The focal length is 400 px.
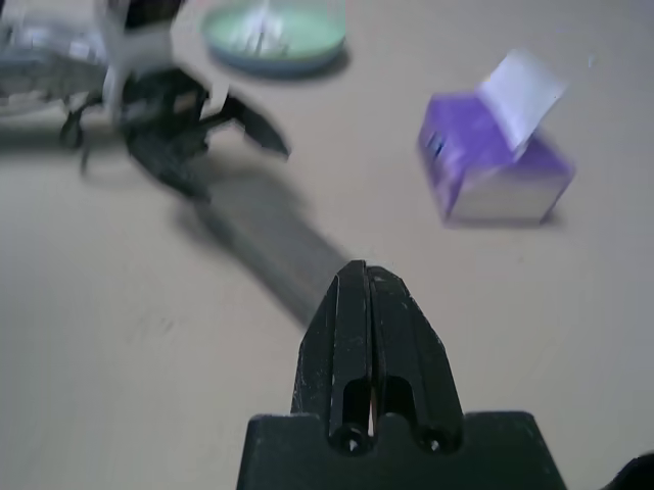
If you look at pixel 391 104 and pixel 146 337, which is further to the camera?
pixel 391 104

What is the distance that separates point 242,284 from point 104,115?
264mm

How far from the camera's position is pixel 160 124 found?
28.6 centimetres

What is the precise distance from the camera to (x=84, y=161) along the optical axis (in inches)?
14.41

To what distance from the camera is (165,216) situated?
333mm

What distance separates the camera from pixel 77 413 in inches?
8.83

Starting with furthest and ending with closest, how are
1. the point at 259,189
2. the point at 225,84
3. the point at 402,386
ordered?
the point at 225,84
the point at 259,189
the point at 402,386

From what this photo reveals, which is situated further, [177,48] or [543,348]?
[177,48]

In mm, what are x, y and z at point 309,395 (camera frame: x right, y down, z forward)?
(-2, 30, 79)

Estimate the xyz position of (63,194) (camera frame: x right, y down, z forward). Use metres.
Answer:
(-0.215, -0.042, 0.335)

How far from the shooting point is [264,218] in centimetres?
30.9

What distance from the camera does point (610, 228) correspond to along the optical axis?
1.293 ft

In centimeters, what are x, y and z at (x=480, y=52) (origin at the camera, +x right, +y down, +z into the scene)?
(26.7, -32.0, 66.6)

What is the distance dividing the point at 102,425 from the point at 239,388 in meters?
0.076

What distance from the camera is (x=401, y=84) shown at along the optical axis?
55.1 cm

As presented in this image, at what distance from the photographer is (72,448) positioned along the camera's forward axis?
21.2 centimetres

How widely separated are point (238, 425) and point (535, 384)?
0.198 meters

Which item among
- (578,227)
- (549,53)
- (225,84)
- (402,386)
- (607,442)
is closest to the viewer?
(402,386)

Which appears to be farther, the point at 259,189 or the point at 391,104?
the point at 391,104

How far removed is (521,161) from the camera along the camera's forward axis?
332mm

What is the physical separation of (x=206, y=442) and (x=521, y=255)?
0.292 metres

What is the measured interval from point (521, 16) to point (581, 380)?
83.4 cm

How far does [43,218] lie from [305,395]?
0.323m
